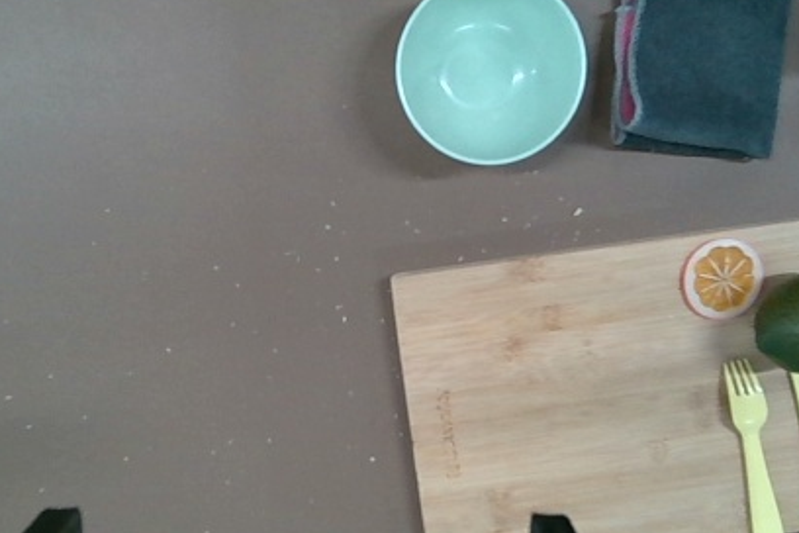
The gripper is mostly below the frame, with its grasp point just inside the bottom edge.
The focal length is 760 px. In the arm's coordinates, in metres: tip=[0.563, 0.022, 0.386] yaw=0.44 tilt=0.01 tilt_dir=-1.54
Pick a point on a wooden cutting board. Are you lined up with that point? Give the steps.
Wooden cutting board: at (564, 388)
Where the gripper would land: (345, 270)
Gap right in the picture ~ 0.158 m
Gap up in the picture ~ -0.087 m
Picture right, in the arm's axes = (cos(yaw), sin(yaw)) = (cos(0.44), sin(0.44)) = (0.905, 0.426)
Picture up, in the arm's axes = (-sin(yaw), cos(yaw)) = (-0.426, 0.905)
Move = gap right * picture right + gap up * picture up = 0.158 * (0.905, 0.426) + (-0.087) * (-0.426, 0.905) = (0.180, -0.011) m
Target = tip + move = (0.563, 0.022) + (0.180, -0.011) = (0.743, 0.011) m
Length of the move = sqrt(0.180**2 + (-0.011)**2) = 0.180 m
Lined up (within 0.02 m)? 0.180 >= 0.02, so no
